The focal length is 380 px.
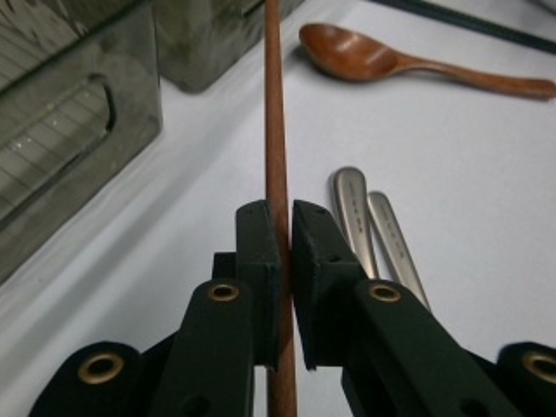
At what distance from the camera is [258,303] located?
77mm

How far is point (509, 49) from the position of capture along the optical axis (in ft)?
0.970

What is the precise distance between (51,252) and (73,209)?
0.021 m

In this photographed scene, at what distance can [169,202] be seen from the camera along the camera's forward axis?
0.178 meters

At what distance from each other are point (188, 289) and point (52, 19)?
0.498 feet

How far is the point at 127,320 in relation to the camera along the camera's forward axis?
0.149 m

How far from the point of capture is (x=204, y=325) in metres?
0.061

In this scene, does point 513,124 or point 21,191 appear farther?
point 513,124

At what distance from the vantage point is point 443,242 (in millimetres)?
199

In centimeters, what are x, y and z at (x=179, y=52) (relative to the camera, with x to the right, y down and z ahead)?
(-5.1, -8.0, 18.9)

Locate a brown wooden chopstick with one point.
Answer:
(275, 131)

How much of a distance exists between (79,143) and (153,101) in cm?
4.6

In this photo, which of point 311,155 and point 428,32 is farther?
point 428,32

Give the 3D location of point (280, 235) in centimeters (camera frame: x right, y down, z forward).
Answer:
(0.0, 0.7, 10.1)

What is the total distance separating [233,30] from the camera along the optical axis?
0.671 feet

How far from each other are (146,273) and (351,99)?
0.159m

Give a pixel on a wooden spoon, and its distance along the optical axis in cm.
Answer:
(365, 59), 23.4 cm

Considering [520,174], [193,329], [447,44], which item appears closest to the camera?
[193,329]

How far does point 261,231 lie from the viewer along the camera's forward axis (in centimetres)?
8.8
